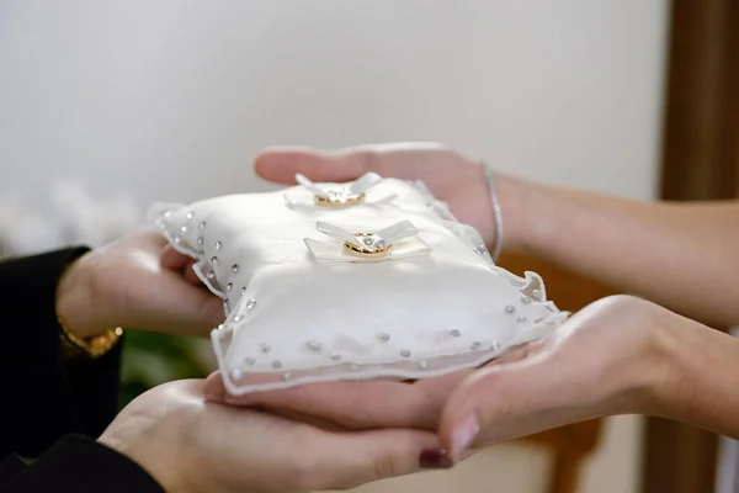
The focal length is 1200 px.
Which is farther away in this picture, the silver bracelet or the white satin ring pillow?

The silver bracelet

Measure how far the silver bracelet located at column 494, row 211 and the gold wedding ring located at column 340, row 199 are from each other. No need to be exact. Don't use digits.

Eleven centimetres

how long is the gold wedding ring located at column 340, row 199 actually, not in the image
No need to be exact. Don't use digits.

Two centimetres

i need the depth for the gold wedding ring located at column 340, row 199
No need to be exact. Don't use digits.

Fifty-three centimetres

